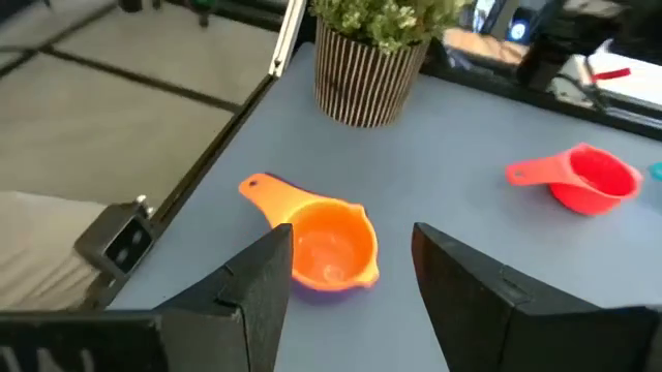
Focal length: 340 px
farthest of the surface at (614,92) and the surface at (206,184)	surface at (614,92)
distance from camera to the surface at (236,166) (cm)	36.9
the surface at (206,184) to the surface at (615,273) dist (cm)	42.4
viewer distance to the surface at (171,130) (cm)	146.5
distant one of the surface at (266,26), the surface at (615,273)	surface at (266,26)
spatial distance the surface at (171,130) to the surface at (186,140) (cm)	9.3
